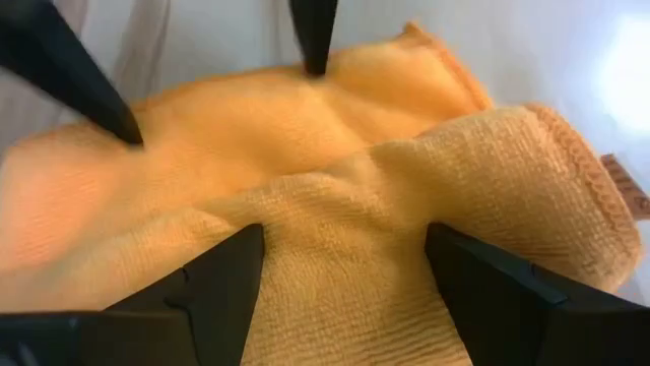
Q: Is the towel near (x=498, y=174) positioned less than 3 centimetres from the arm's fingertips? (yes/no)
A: No
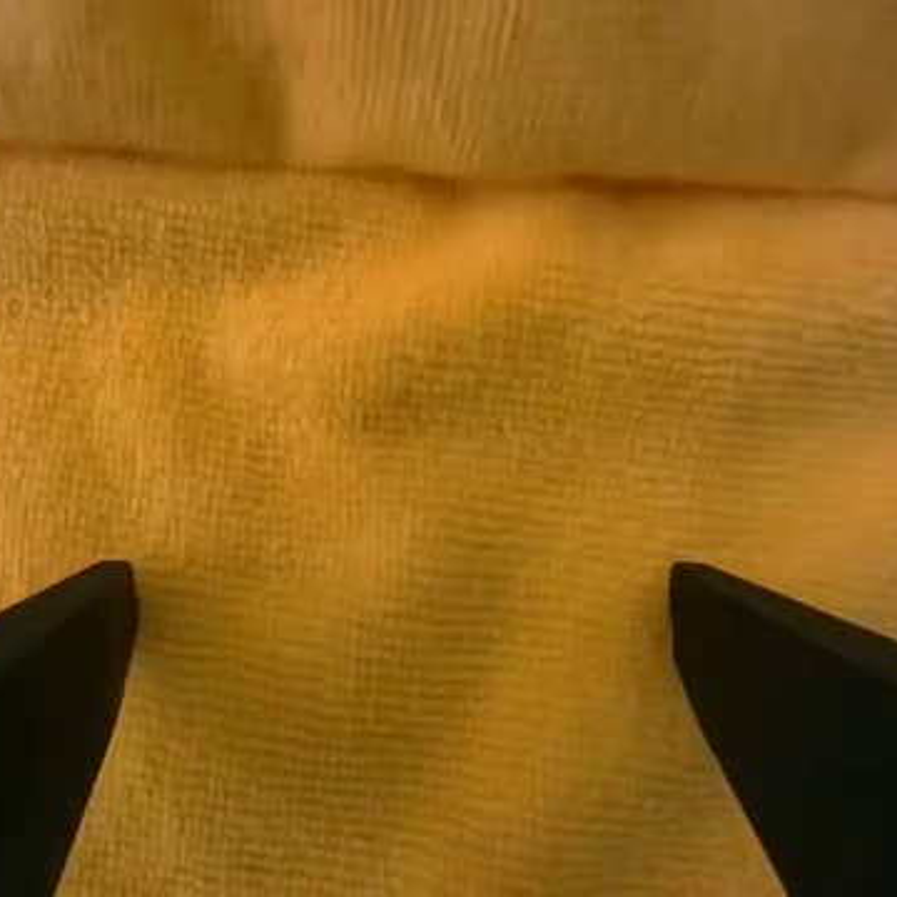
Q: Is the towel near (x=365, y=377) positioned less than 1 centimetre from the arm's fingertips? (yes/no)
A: No
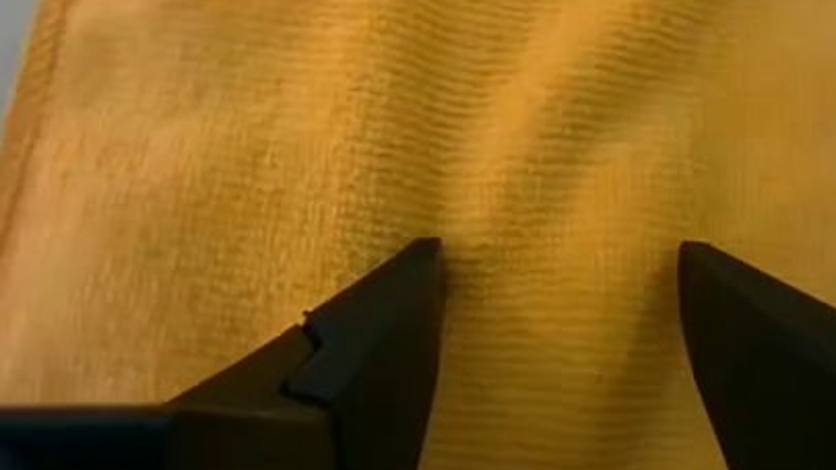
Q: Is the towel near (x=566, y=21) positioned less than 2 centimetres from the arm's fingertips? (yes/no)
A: No
